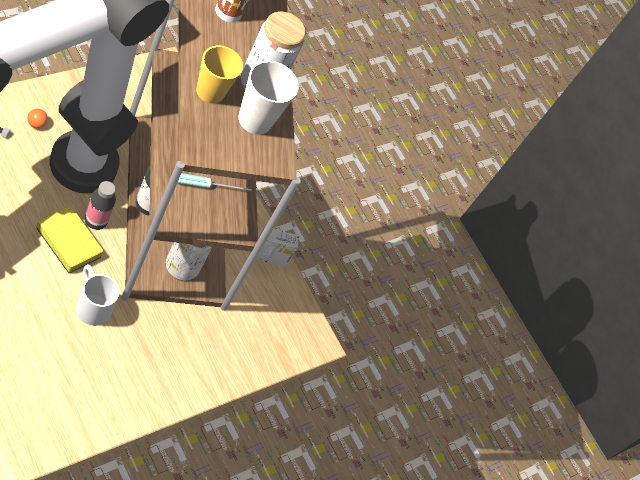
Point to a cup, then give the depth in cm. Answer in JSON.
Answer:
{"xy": [218, 73], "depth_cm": 200.8}

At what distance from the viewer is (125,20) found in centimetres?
192.7

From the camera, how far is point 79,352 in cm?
221.4

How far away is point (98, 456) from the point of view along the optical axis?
7.040 ft

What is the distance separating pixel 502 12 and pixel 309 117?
0.970m

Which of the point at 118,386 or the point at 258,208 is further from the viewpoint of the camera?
the point at 258,208

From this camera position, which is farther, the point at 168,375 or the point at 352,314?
the point at 352,314

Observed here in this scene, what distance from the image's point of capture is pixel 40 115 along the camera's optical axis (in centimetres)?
239.5

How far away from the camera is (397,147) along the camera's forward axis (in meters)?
3.880

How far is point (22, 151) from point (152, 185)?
1.236 ft

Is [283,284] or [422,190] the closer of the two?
[283,284]

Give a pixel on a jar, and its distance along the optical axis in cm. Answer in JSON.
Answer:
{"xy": [276, 42], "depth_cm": 192.5}

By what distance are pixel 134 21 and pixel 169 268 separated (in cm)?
55.7

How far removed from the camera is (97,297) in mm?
2276

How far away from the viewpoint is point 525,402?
3.552 meters

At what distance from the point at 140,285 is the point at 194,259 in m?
0.123

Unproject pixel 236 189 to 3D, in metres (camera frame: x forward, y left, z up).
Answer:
(2.209, 0.152, 0.092)

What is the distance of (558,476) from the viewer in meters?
3.463

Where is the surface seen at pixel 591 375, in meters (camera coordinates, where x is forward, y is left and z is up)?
(3.494, -0.780, -0.389)
